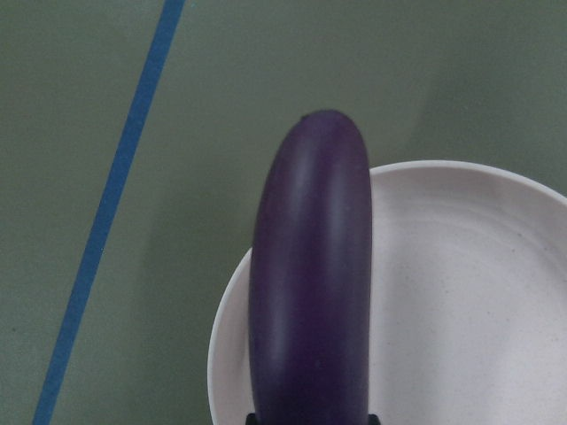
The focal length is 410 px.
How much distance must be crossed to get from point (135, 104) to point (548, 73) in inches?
8.10

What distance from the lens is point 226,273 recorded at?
218 millimetres

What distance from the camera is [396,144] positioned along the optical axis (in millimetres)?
204

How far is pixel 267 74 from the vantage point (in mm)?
210

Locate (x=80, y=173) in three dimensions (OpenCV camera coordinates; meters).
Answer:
(-0.111, -0.023, 0.225)

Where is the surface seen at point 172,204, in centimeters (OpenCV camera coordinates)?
(-5.9, -0.5, 21.9)

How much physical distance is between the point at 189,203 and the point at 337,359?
0.116m

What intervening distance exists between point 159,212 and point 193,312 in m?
0.057

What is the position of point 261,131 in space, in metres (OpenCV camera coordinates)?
(-0.011, -0.043, 0.212)

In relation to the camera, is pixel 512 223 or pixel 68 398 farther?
pixel 68 398

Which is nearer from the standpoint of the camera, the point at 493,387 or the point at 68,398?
the point at 493,387

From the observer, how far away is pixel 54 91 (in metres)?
0.224

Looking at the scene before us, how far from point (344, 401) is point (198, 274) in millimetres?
106

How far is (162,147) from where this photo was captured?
0.218 m

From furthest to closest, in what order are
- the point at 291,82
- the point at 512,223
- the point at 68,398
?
the point at 68,398
the point at 291,82
the point at 512,223

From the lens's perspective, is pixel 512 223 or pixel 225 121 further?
pixel 225 121

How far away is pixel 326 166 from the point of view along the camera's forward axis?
153mm

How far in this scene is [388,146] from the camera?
8.04 inches

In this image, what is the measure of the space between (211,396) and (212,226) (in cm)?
8.3

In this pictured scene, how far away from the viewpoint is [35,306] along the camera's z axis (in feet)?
0.765

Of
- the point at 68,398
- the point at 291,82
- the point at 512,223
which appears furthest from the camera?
the point at 68,398

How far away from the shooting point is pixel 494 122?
19.8 centimetres

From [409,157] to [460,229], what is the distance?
0.042m
